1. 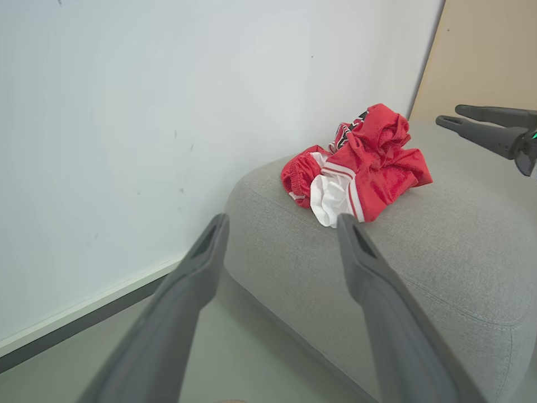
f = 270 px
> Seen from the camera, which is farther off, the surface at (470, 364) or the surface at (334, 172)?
the surface at (334, 172)
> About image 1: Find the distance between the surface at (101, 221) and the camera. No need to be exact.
about 529 mm
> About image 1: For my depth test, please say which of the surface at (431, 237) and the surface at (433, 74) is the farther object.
the surface at (433, 74)
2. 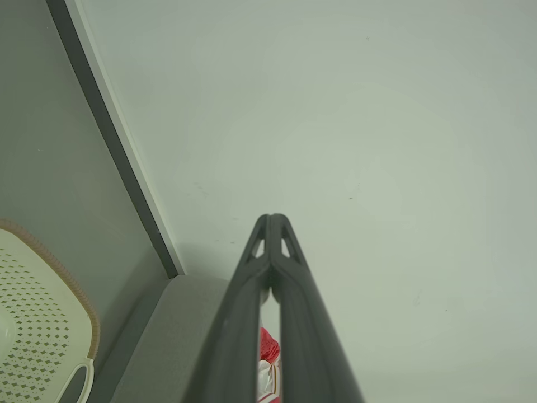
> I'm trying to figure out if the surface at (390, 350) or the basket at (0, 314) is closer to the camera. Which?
the basket at (0, 314)
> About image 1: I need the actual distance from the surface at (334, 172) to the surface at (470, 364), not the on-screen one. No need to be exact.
about 317 mm
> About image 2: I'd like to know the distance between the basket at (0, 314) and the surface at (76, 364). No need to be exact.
about 141 mm
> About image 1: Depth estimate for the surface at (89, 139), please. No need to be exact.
about 459 mm
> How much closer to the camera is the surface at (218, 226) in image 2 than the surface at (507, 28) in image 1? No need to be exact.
210 mm
